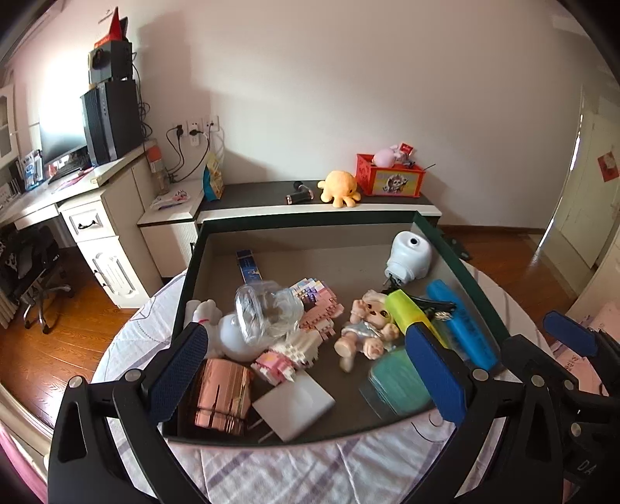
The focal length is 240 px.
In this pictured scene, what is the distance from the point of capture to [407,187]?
1139mm

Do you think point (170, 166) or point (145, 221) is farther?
point (170, 166)

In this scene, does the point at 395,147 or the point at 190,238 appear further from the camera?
the point at 395,147

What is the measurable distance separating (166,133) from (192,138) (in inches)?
6.27

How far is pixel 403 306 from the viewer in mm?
177

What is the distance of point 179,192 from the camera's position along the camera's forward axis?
1.007 m

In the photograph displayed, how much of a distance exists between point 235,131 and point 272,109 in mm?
216

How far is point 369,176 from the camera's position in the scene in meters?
1.105

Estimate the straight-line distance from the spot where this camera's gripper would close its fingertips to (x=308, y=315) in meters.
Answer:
0.074

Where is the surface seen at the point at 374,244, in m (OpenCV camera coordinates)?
(0.096, -0.015, 0.318)

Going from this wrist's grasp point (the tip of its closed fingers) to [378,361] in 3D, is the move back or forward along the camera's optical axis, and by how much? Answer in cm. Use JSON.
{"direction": "forward", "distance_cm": 2.9}

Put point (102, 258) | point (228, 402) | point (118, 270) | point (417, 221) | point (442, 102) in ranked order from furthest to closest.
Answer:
point (442, 102) → point (118, 270) → point (102, 258) → point (417, 221) → point (228, 402)

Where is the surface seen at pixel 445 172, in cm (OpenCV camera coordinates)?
(94.5, -55.0, 132.5)

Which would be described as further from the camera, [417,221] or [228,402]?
[417,221]

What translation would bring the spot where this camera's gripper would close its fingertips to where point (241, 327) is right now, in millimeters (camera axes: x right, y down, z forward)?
(-45, 18, 35)

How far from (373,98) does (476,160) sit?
35.67 inches

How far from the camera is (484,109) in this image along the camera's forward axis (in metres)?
1.026

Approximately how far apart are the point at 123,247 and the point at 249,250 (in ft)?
2.778

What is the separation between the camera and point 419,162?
1.271 meters

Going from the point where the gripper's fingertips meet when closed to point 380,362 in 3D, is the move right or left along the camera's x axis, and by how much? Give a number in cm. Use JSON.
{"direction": "right", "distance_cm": 5.7}

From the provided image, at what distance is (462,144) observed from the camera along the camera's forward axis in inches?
47.06

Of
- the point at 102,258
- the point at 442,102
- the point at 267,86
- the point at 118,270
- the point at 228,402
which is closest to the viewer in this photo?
the point at 228,402

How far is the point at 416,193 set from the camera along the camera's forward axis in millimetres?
1166

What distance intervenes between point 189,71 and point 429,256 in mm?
1263

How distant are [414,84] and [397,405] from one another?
1437 millimetres

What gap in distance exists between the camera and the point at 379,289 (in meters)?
0.261

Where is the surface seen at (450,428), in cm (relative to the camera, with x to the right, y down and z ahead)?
(12.8, 15.1, 13.6)
